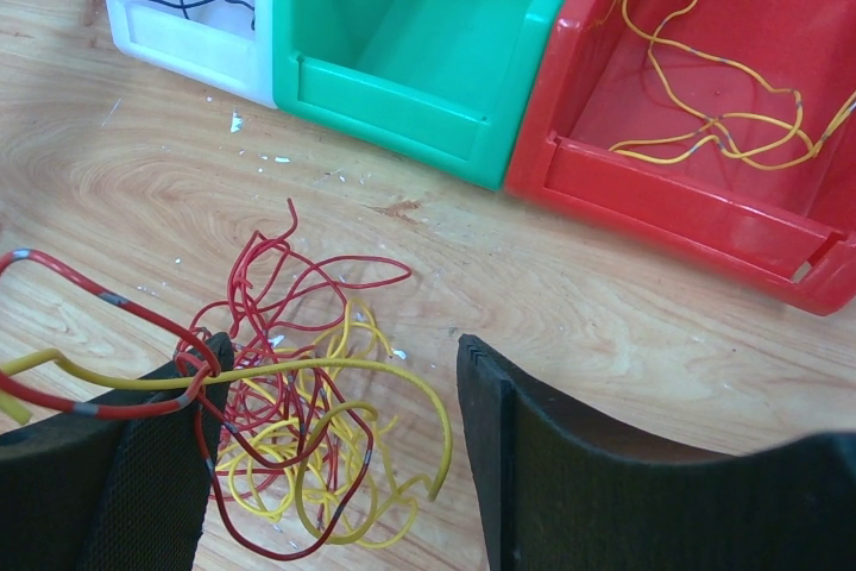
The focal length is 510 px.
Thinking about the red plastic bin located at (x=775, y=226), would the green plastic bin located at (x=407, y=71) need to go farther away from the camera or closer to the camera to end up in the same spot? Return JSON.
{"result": "closer"}
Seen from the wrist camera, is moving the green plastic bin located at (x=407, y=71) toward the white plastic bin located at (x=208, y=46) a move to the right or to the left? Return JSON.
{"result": "left"}
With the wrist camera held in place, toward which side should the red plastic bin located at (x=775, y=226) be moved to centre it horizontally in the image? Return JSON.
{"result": "left"}
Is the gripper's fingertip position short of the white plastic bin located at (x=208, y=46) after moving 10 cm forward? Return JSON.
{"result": true}
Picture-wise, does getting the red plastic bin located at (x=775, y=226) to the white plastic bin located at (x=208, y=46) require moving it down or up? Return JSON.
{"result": "up"}
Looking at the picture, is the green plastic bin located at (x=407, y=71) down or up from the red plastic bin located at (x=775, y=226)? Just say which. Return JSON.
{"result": "up"}
